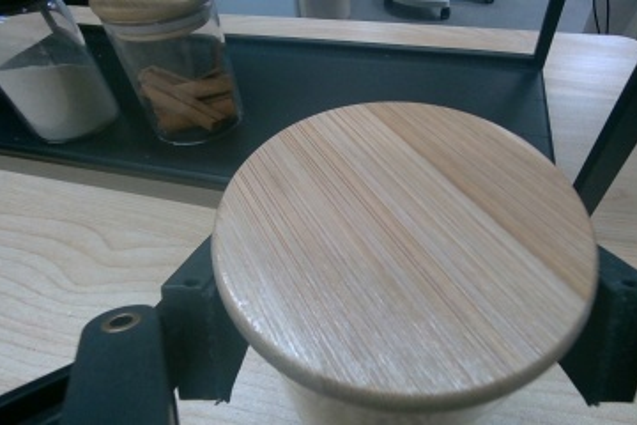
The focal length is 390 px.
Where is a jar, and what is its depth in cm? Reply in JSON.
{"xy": [165, 36], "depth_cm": 20.2}
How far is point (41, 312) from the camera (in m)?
0.183
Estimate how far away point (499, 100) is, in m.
0.276
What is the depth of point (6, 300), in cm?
18.8
